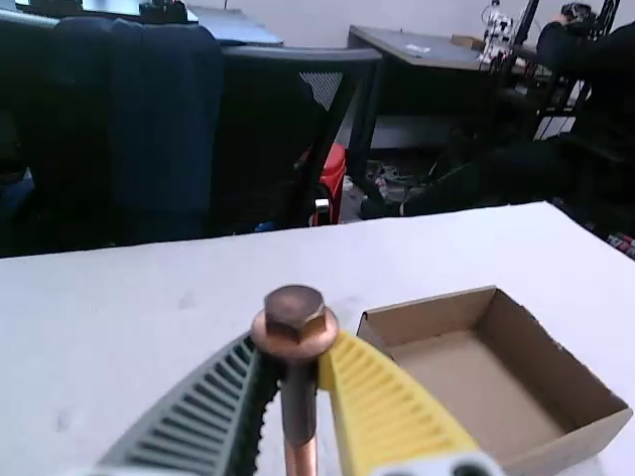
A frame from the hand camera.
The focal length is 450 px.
I'm checking: the copper bolt seen at [294, 313] further than 20 cm from the camera? (Y/N)
=> N
Tell me how far into the scene the point at [623, 346] sits, measured from the camera.
=> 58.1 cm
Under 80 cm from the camera, the point at [6, 363]? (Y/N)
=> Y
What's the 3D distance the copper bolt seen at [294, 313] to the point at [138, 349]?
=> 38.6 cm
